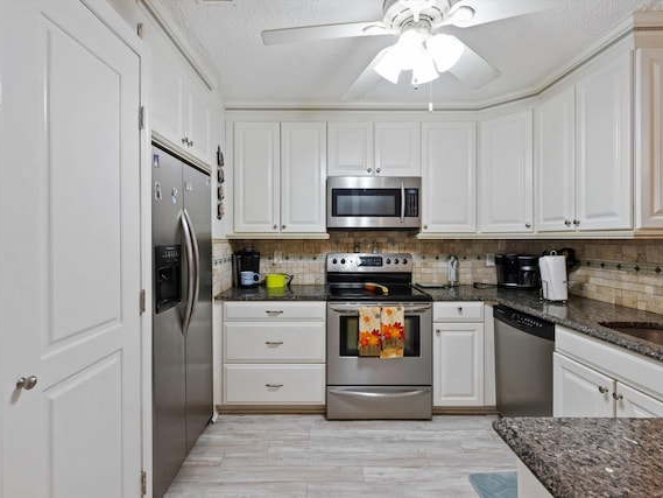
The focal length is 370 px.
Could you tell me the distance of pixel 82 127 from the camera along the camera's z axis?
3.60 ft

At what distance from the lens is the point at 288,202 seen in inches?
116

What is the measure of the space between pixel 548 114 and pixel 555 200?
0.58 meters

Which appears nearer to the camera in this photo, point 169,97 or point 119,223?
point 119,223

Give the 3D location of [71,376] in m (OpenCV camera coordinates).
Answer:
(-0.76, 0.37, 1.06)

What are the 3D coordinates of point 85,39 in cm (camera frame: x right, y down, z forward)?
(-75, -64, 111)

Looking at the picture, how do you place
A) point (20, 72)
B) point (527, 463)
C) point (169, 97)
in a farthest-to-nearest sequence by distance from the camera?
1. point (169, 97)
2. point (20, 72)
3. point (527, 463)

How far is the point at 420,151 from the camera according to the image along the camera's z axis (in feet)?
9.74

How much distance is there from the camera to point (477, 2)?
4.12 ft

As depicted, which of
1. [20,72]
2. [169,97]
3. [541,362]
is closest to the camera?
[20,72]

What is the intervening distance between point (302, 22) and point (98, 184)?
1.29 m

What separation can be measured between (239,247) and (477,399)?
88.0 inches

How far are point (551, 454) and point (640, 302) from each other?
2125mm

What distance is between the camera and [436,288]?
3.12m

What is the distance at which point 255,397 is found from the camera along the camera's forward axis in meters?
2.67

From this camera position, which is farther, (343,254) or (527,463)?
(343,254)

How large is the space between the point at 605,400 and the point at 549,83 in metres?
1.98

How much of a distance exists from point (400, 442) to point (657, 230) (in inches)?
72.0

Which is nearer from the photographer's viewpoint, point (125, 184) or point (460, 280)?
point (125, 184)

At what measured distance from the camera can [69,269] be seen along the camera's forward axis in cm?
104

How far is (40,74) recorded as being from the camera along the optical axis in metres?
0.92

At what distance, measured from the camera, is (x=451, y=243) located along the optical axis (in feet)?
10.8

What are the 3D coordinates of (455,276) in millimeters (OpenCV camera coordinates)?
(1071, 243, 3261)
